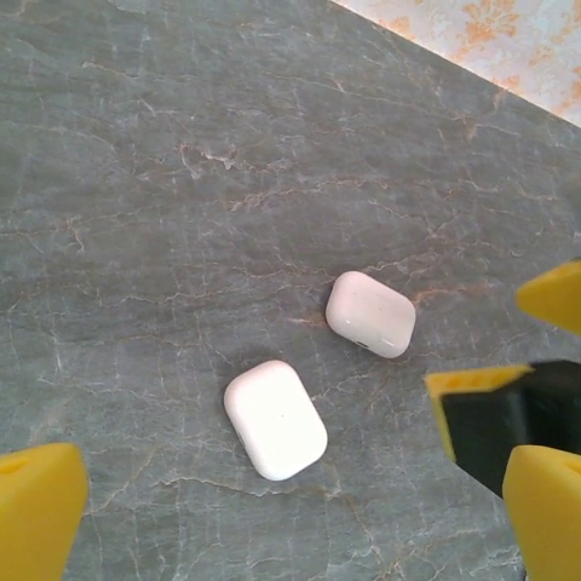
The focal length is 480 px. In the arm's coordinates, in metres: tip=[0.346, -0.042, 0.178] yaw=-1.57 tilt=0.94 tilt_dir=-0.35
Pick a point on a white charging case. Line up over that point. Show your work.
White charging case: pixel (279, 426)
Spot straight below the gripper: (156, 487)
Gap right in the image ≈ 0.057 m
Gap up in the image ≈ 0.030 m
Image right, in the arm's axes = (cos(yaw), sin(yaw)) = (cos(-1.57), sin(-1.57)) = (0.001, -1.000)
Image up, in the arm's axes = (-sin(yaw), cos(yaw)) = (1.000, 0.001)
Move = gap right × image right + gap up × image up = 0.057 × (0.001, -1.000) + 0.030 × (1.000, 0.001) = (0.030, -0.057) m
Goal = tip + move = (0.346, -0.042) + (0.030, -0.057) = (0.376, -0.099) m
Length of the move = √(0.030² + (-0.057)²) = 0.064 m
Lined up before the move (within 0.02 m)? 0.064 ≥ 0.02, so no
